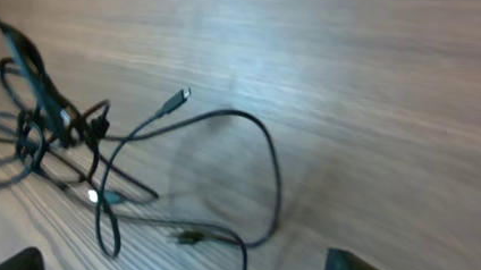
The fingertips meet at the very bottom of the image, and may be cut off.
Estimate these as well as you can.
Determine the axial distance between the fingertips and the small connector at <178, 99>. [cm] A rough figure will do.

~26 centimeters.

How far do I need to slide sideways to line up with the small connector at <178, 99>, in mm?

12 millimeters left.

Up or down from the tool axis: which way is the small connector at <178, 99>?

Down.

